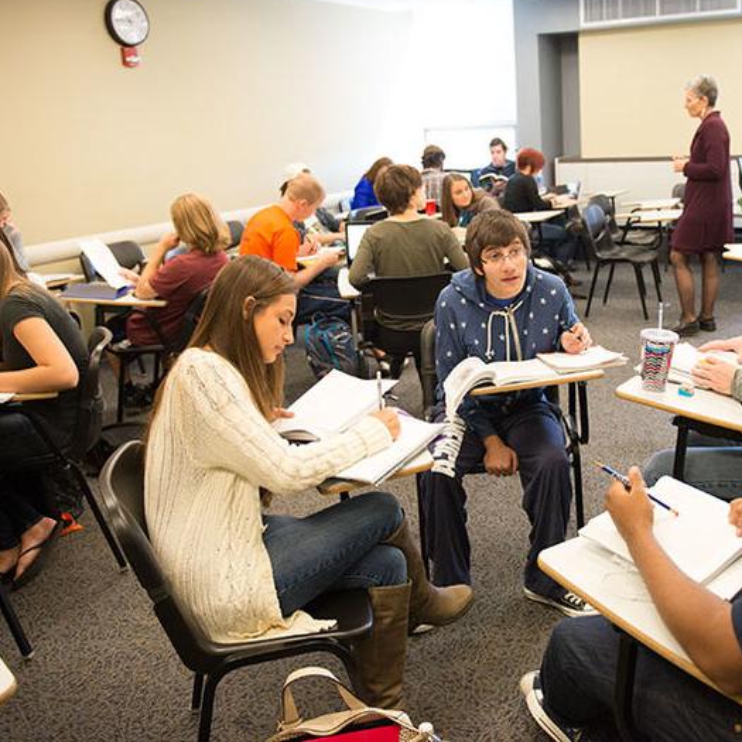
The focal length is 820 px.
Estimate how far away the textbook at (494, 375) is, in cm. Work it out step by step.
Opposite edges: (444, 412), (551, 368)
Physical size ≈ 33.8 cm
Size in pixels = sqrt((551 - 444)^2 + (412 - 368)^2) = 116 px
Depth = focal length * physical size / size in pixels = 820 * 33.8 / 116 = 238.9 cm
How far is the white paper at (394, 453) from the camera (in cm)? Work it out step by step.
Opposite edges: (335, 476), (442, 425)
Physical size ≈ 27.7 cm
Size in pixels = sqrt((442 - 335)^2 + (476 - 425)^2) = 119 px
Depth = focal length * physical size / size in pixels = 820 * 27.7 / 119 = 190.9 cm
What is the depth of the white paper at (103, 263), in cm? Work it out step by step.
Opposite edges: (86, 239), (123, 287)
Physical size ≈ 35.9 cm
Size in pixels = sqrt((123 - 86)^2 + (287 - 239)^2) = 61 px
Depth = focal length * physical size / size in pixels = 820 * 35.9 / 61 = 482.6 cm
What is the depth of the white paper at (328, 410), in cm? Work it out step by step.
Opposite edges: (292, 441), (391, 379)
Physical size ≈ 31.2 cm
Size in pixels = sqrt((391 - 292)^2 + (441 - 379)^2) = 117 px
Depth = focal length * physical size / size in pixels = 820 * 31.2 / 117 = 218.7 cm
